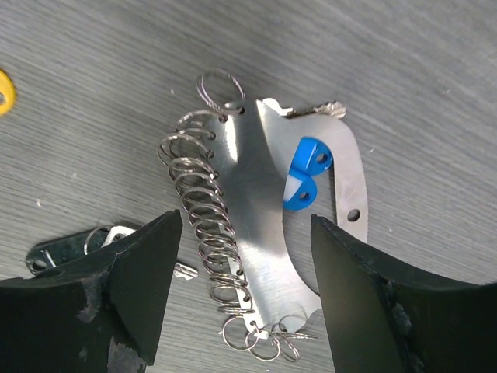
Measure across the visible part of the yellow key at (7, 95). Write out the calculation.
Physical size ~ 1.5 cm
Edges: (7, 77), (7, 112)
Size in pixels = 112 - 77 = 35 px
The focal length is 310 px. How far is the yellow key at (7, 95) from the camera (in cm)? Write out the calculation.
Depth = focal length * physical size / size in pixels = 310 * 1.5 / 35 = 13.3 cm
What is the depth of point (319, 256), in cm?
13.1
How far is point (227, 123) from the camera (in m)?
0.139
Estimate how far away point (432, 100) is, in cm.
15.7
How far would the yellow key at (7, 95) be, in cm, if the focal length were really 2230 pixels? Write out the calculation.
Depth = focal length * physical size / size in pixels = 2230 * 1.5 / 35 = 95.6 cm
